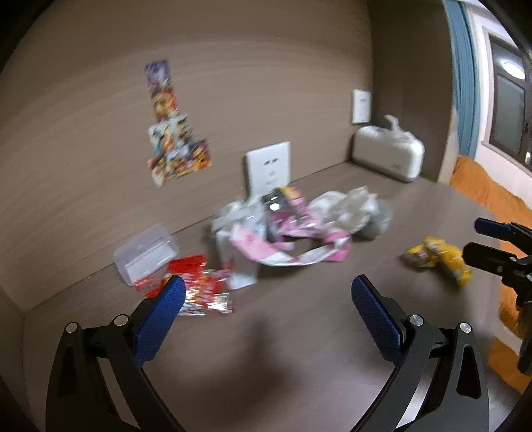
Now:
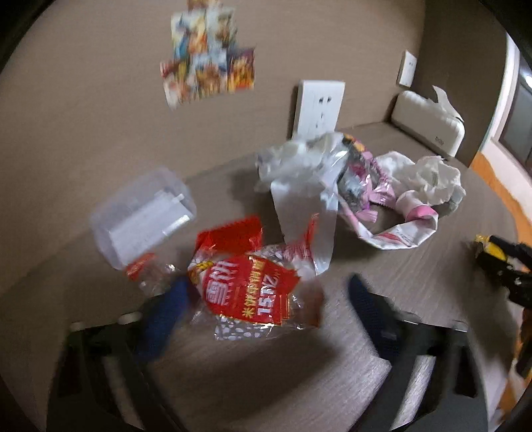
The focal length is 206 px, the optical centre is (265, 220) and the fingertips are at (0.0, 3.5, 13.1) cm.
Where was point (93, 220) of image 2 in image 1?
[116, 256]
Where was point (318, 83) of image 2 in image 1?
[262, 150]
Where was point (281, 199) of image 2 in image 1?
[222, 241]
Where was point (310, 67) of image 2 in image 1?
[258, 137]
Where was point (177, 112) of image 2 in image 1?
[163, 188]
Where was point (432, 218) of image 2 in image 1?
[336, 241]
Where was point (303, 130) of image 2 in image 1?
[257, 188]
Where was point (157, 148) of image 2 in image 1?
[153, 211]
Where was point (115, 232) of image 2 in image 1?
[128, 264]
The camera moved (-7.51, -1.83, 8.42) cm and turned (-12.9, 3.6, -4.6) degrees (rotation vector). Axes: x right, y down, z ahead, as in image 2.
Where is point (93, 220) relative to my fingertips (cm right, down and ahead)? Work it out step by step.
In image 1: (116, 256)
Lens distortion: too large to triangulate
Estimated depth ≈ 13.9 cm
Right of the camera ≈ -15.8 cm
Down from the camera ≈ 0.0 cm
From the fingertips = (right, down, depth) - fingertips = (-15.8, 0.0, 13.9) - (0.0, 3.5, 13.1) = (-15.8, -3.5, 0.8) cm
Between the fingers? no
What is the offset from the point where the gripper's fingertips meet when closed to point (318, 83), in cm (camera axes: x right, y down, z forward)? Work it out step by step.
In image 1: (262, 150)
Lens distortion: too large to triangulate
Estimated depth ≈ 19.7 cm
Right of the camera ≈ 6.2 cm
Down from the camera ≈ -16.2 cm
From the fingertips = (right, down, depth) - fingertips = (6.2, -16.2, 19.7) - (0.0, 3.5, 13.1) = (6.2, -19.7, 6.6) cm
Between the fingers? no
